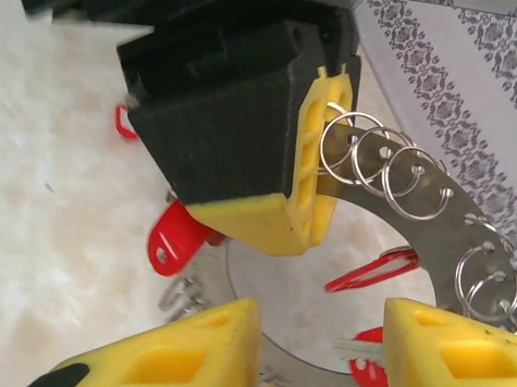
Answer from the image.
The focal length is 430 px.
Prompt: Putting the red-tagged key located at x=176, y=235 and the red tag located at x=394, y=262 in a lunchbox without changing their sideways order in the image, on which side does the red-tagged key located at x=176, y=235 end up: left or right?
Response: left

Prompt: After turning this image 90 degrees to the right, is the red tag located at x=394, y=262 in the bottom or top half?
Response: bottom

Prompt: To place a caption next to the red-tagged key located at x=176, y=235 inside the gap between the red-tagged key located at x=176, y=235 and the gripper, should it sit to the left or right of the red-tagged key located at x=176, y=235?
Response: right

